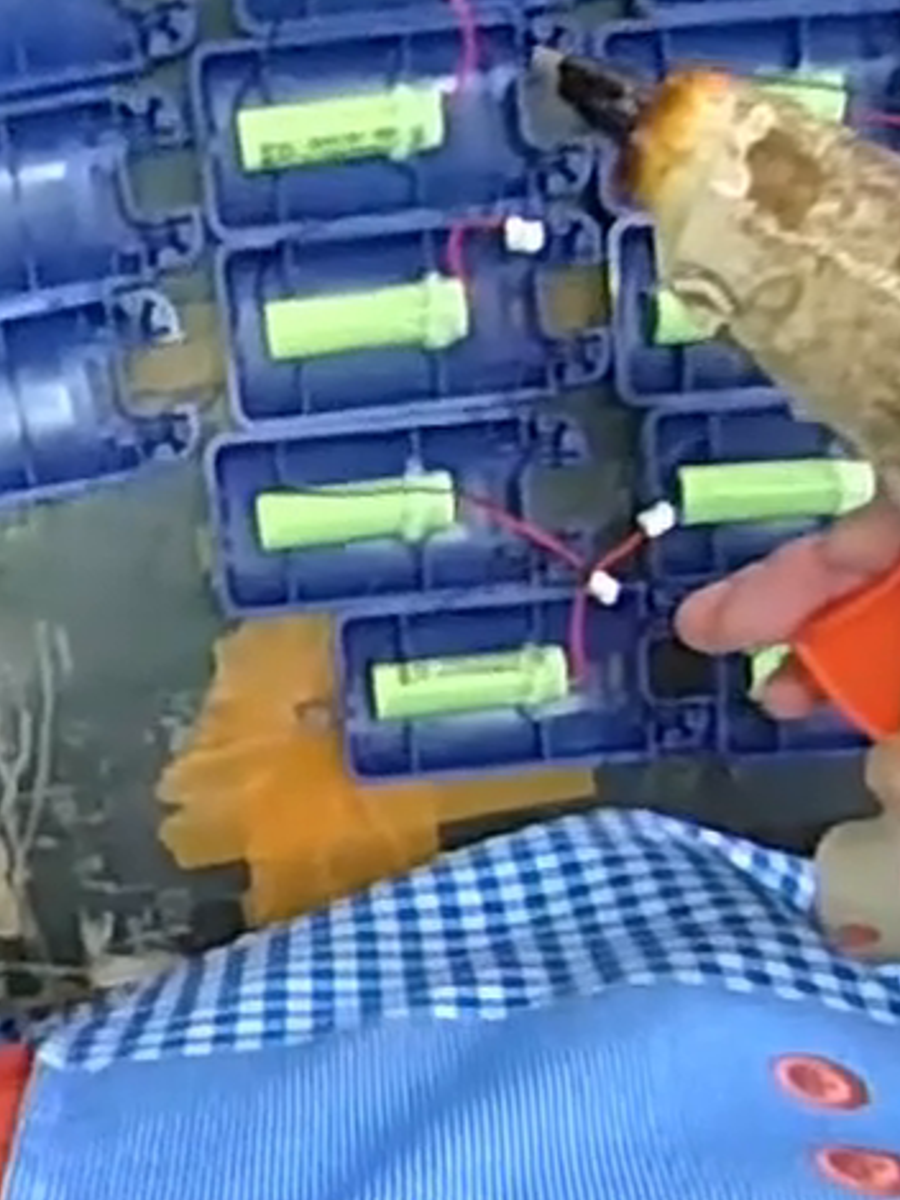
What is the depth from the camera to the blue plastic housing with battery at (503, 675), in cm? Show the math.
Opposite edges: (339, 712), (707, 680)
Actual span parallel to the image plane ≈ 9.3 cm
Span in the image = √((707 - 339)² + (712 - 680)²) = 369 px
Focal length ≈ 1930 px
Depth = focal length · actual span / span in the image = 1930 · 9.3 / 369 = 48.6 cm
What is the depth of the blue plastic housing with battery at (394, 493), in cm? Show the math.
Opposite edges: (211, 533), (632, 491)
Actual span parallel to the image plane ≈ 10.2 cm
Span in the image = √((632 - 211)² + (533 - 491)²) = 423 px
Depth = focal length · actual span / span in the image = 1930 · 10.2 / 423 = 46.5 cm
